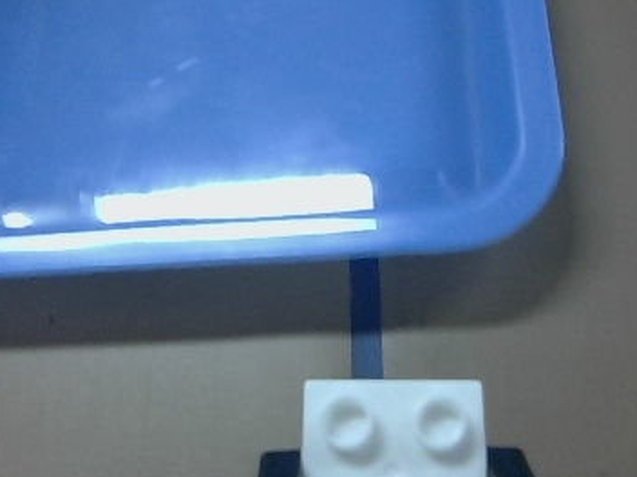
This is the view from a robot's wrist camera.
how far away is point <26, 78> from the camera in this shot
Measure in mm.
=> 336
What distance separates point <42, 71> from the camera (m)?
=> 0.336
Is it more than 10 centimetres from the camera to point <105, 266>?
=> Yep
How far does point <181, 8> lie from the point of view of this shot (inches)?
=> 13.3
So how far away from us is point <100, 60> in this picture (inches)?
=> 13.1
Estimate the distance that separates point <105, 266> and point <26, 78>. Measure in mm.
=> 114
